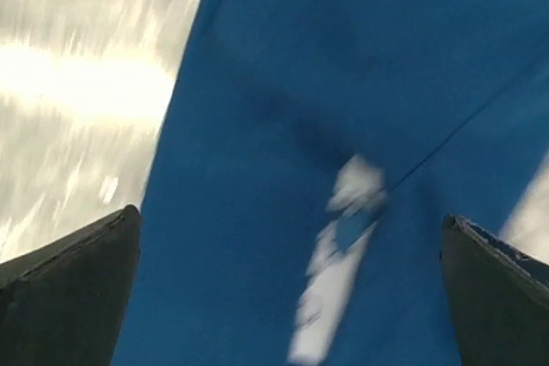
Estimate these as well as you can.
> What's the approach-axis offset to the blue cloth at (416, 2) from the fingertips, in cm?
About 18.2 cm.
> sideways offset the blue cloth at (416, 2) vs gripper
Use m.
My estimate is 0.065 m right.
